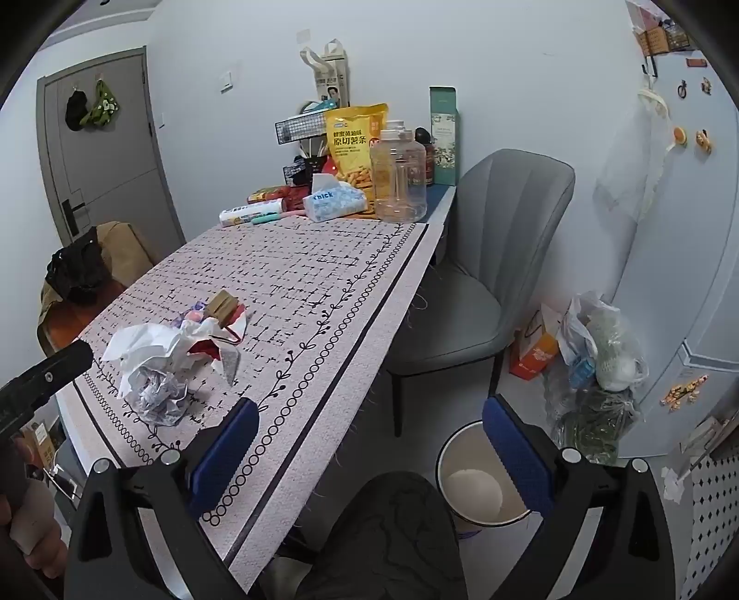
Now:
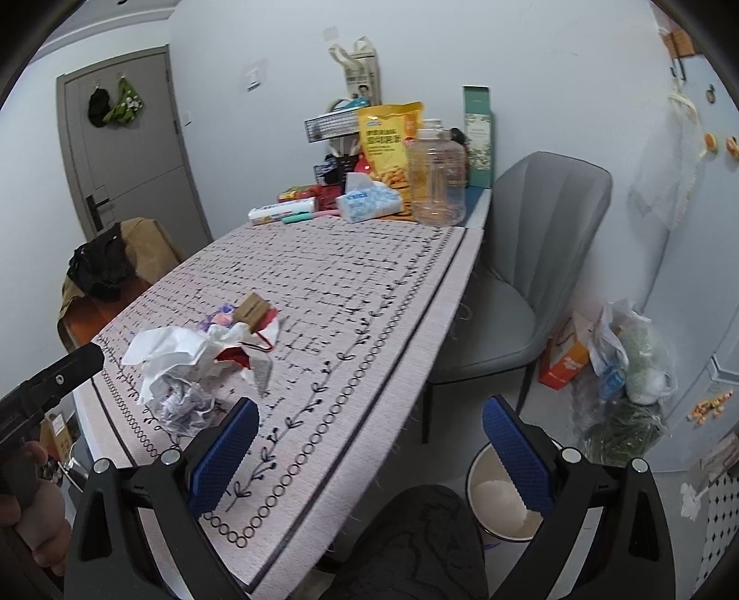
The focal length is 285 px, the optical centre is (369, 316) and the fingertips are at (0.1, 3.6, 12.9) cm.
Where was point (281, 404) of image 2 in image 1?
[248, 391]
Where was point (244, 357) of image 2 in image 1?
[214, 349]
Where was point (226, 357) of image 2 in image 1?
[197, 350]
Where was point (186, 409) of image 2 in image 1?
[161, 397]
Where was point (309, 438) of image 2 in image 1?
[274, 421]
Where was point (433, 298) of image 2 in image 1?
[391, 291]
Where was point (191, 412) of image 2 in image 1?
[166, 400]
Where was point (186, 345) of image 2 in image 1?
[161, 339]
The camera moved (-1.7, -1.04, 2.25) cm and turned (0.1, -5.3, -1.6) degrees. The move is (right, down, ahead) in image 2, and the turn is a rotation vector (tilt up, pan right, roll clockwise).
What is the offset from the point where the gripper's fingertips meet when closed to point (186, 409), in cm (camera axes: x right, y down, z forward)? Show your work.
Same point in image 1: (161, 397)
Lens distortion: significant, but it mostly cancels in the depth
Corrected for the turn = (161, 397) rotated by (-0.1, 5.3, 1.6) degrees = (197, 388)
Disparity in y = 388 − 409 = -21 px
Pixels from centre = 388 − 316 = 72 px
Depth = (focal length × move down − pixels from centre × move ahead) / disparity = (285 × (-1.04) − 72 × 2.25) / (-21) = (-296.4 − 162) / (-21) = -458.4 / (-21) = 21.8 cm
Right of the camera ≈ -17.4 cm
Down from the camera ≈ 8.8 cm
Offset = (right, down, depth) − fingertips = (-17.4, 8.8, 21.8) − (0.1, 3.6, 12.9) = (-17.5, 5.2, 8.9) cm
Between the fingers? no
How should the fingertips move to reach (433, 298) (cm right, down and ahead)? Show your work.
Same point in image 1: (391, 291)
Lens distortion: too large to triangulate
Estimated depth ≈ 37.1 cm
Right of the camera ≈ 8.5 cm
Down from the camera ≈ -2.4 cm
Offset = (right, down, depth) − fingertips = (8.5, -2.4, 37.1) − (0.1, 3.6, 12.9) = (8.4, -6.0, 24.2) cm
Between the fingers? no
